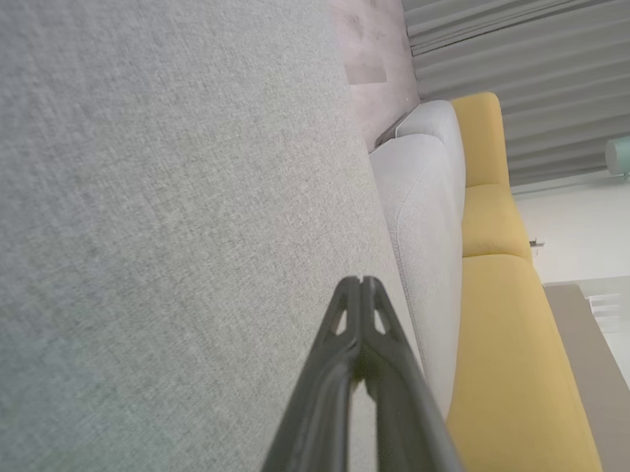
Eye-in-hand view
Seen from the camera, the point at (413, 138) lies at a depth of one hundred thirty-four centimetres.
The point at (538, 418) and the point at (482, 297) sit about fifty-eight centimetres from each other.
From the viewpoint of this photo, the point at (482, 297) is one hundred thirty-one centimetres away.
